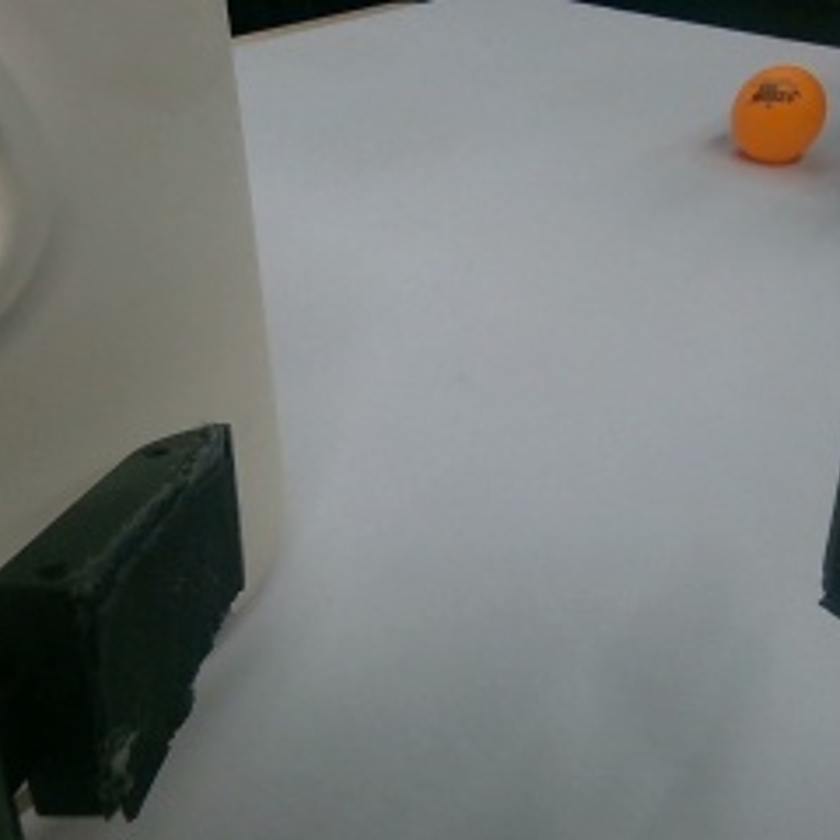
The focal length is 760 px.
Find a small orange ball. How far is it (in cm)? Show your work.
Location: (782, 96)
Opposite edges: (778, 68), (778, 162)
Span in pixels = 162 - 68 = 94 px
Real span ≈ 4.0 cm
Depth = focal length × real span / span in pixels = 760 × 4.0 / 94 = 32.3 cm
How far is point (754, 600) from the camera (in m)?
0.162
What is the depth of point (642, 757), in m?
0.134
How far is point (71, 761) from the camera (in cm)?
5.9
